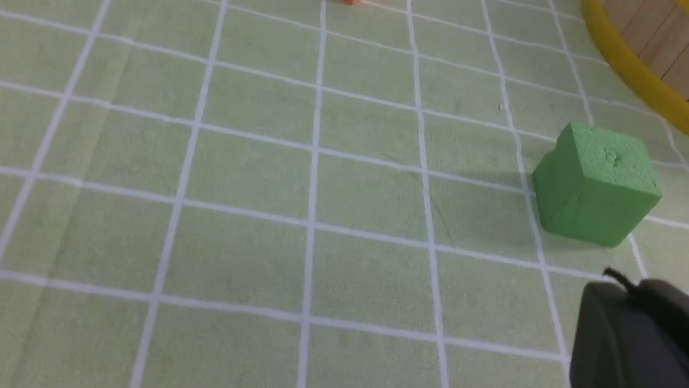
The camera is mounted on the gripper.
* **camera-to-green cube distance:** 27cm
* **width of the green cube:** 5cm
